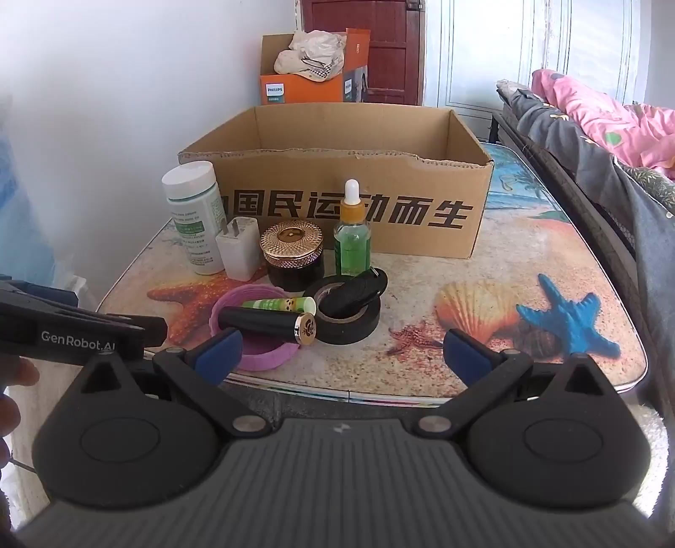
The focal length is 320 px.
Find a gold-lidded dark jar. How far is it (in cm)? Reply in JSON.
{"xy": [291, 244], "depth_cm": 27.4}
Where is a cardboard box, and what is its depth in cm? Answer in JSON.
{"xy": [282, 160], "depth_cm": 27.7}
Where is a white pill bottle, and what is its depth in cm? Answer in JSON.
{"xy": [190, 187], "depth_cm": 25.2}
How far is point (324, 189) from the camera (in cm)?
29.1
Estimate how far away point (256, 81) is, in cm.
145.8
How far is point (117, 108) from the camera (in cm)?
70.4
